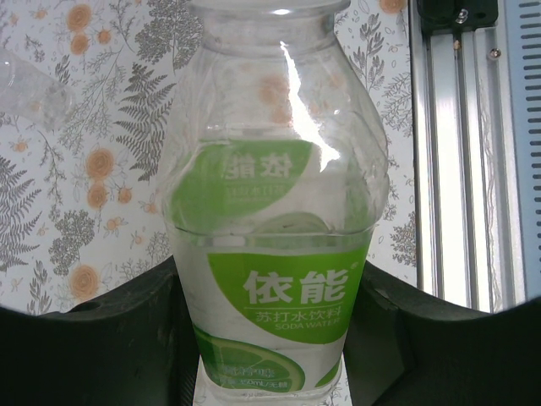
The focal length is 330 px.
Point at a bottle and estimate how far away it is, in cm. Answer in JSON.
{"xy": [30, 95], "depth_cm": 39.9}
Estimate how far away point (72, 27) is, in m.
0.455
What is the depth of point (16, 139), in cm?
45.1
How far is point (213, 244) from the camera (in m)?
0.076
